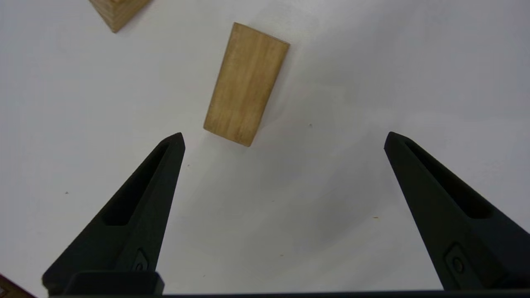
The arched block near <245, 83>, when compared with the triangular block near <118, 13> in the photo, sits on the right.
The arched block near <245, 83> is the target; the vertical direction the triangular block near <118, 13> needs to travel in the image is down.
